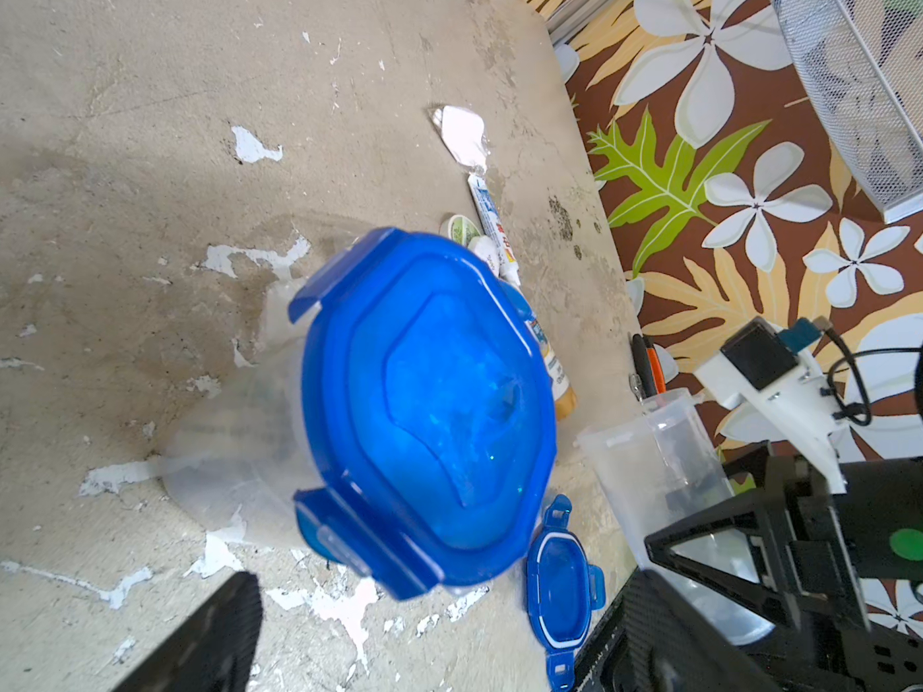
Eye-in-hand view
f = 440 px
To line the tool tip up with the blue lid near (423, 406), do you move up or down in the image?
Answer:
Up, as the camera sees it.
